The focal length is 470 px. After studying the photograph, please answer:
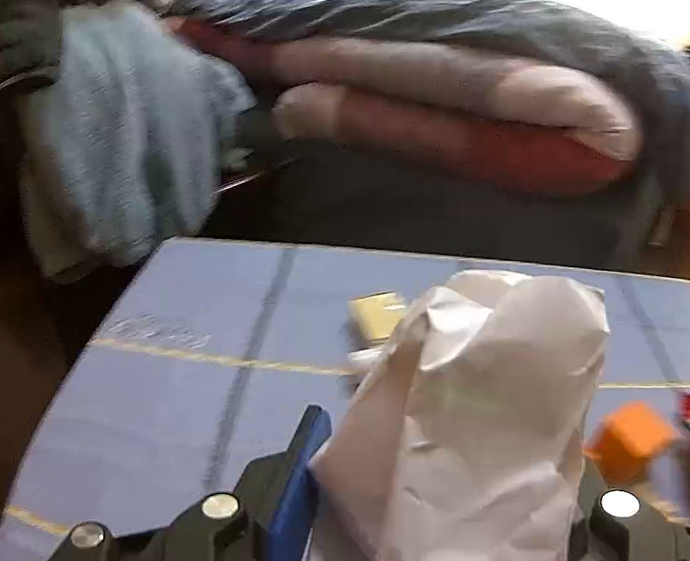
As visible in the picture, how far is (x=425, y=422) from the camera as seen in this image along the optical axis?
7.6cm

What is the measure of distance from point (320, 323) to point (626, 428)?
0.233m

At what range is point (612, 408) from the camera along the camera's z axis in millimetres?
286

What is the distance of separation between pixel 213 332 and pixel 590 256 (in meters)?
0.437

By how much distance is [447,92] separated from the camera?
0.562 m

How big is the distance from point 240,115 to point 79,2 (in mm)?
334

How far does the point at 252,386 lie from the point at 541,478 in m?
0.266

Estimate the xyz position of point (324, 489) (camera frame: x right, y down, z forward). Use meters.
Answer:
(-0.005, 0.042, 0.089)

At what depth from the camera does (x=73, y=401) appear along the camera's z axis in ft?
0.971

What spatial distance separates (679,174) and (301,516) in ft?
1.890

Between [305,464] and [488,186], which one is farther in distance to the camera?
[488,186]

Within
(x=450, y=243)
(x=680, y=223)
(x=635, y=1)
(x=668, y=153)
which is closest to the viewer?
(x=668, y=153)

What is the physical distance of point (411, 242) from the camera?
26.59 inches

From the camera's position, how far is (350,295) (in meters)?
0.397

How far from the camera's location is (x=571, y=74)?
1.507 ft

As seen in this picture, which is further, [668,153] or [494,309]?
[668,153]

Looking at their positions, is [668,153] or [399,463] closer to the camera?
[399,463]

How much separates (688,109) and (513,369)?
528 mm

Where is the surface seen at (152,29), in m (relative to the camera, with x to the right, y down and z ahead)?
(-0.295, -0.361, 0.576)

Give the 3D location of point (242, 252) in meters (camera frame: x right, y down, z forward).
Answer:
(-0.101, -0.028, 0.451)

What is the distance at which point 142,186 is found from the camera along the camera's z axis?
1.822 ft

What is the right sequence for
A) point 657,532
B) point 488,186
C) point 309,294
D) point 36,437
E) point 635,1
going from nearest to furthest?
point 657,532 < point 36,437 < point 309,294 < point 488,186 < point 635,1

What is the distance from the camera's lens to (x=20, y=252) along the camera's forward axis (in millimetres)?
566
